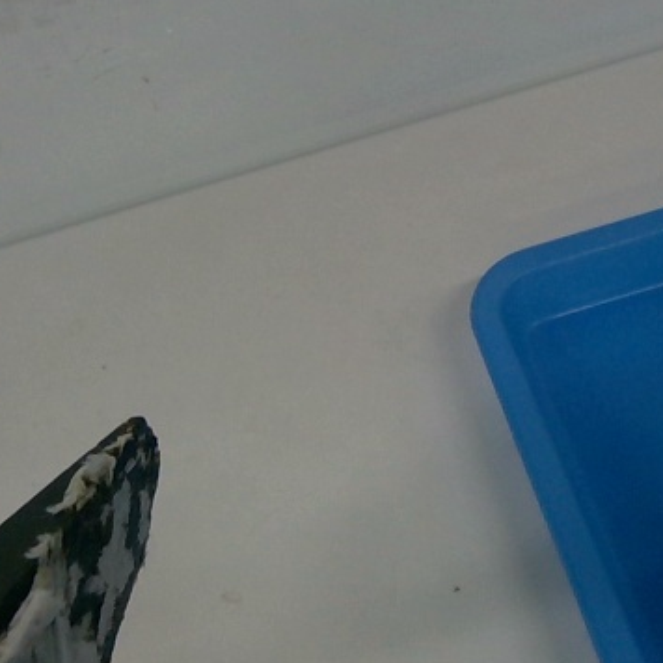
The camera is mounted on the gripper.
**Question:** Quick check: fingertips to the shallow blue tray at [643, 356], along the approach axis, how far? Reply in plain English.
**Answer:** For the fingertips to be even with the shallow blue tray at [643, 356], the arm must advance 19.9 cm.

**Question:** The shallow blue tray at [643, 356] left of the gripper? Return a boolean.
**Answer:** False

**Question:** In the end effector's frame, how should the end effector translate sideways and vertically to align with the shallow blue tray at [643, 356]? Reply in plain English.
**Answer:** To center the shallow blue tray at [643, 356] on the tool axis, the gripper moves 9.8 cm to the right and 13.4 cm down.

